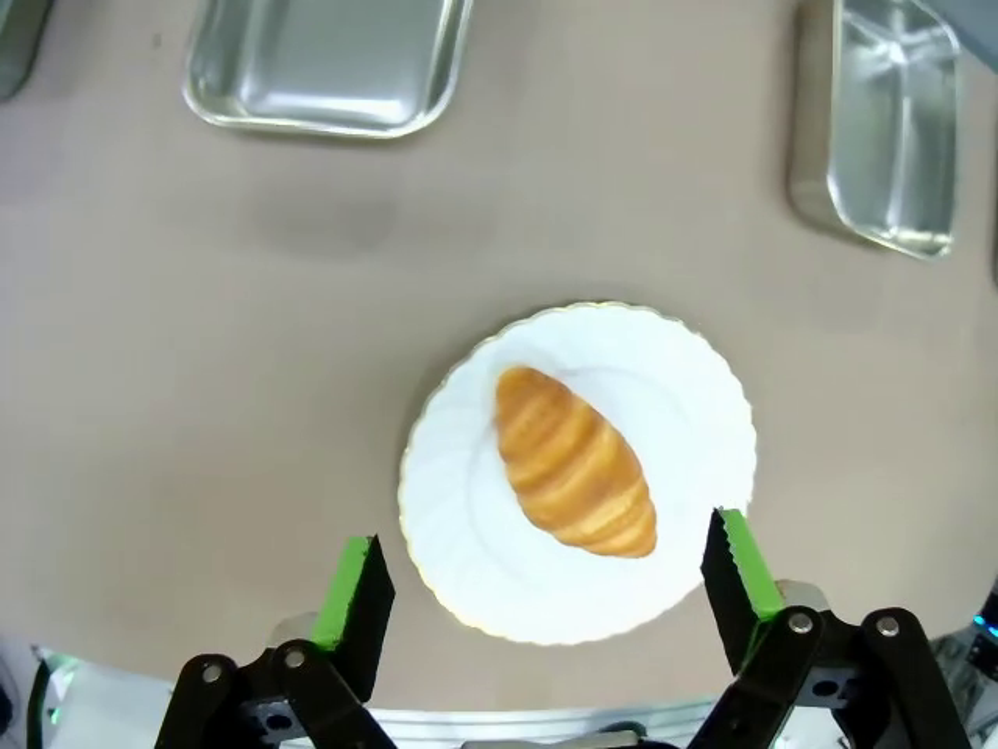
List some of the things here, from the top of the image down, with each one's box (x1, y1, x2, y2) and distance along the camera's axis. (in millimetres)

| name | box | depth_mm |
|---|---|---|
| silver metal tray | [184, 0, 472, 139] | 266 |
| silver metal tray | [789, 0, 959, 259] | 319 |
| white plate | [399, 303, 756, 644] | 329 |
| brown croissant | [494, 367, 656, 557] | 290 |

